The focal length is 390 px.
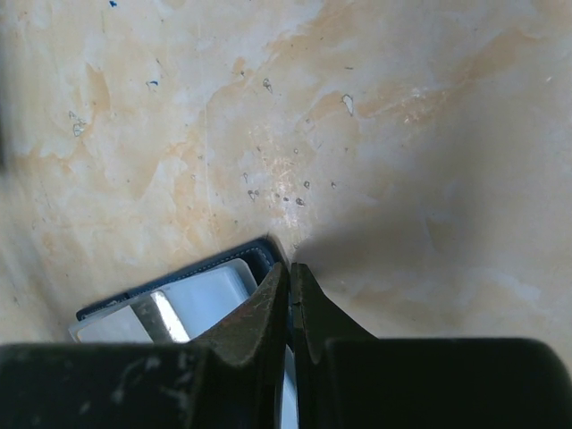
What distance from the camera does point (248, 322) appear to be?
8.9cm

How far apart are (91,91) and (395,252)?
0.15 meters

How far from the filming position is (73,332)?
0.843 feet

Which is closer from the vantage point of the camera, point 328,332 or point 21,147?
point 328,332

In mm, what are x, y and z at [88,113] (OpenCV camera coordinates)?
(-92, -47, 183)

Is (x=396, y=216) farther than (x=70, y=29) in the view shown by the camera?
No

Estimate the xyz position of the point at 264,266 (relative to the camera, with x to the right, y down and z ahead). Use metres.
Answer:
(-0.008, 0.021, 0.156)

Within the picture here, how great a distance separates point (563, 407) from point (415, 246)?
3.89 inches

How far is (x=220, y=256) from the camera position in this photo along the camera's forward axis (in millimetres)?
170

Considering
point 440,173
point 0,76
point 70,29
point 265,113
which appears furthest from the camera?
point 0,76

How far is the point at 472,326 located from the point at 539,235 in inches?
1.48

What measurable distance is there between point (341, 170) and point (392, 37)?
43 millimetres

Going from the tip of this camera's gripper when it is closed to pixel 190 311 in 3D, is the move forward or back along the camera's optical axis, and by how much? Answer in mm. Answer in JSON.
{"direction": "forward", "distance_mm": 29}

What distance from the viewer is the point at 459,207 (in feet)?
0.38

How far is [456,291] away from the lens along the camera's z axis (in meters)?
0.12

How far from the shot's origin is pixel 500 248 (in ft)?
0.37

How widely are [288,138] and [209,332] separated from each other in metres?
0.08

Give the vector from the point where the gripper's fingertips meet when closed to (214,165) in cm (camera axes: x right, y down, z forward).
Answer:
(-3.1, -4.1, 0.7)

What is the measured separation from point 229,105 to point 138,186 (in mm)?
67

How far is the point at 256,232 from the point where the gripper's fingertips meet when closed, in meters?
0.02

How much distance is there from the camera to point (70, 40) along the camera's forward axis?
0.17 metres

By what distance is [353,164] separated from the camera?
0.13m

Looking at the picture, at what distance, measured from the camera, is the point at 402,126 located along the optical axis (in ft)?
0.38

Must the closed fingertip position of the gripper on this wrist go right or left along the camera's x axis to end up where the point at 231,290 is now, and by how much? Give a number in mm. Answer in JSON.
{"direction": "left", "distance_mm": 24}

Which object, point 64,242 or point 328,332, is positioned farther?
point 64,242

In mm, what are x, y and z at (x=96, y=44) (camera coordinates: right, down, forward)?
(-81, -73, 167)

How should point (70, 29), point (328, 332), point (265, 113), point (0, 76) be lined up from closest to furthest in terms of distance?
1. point (328, 332)
2. point (265, 113)
3. point (70, 29)
4. point (0, 76)
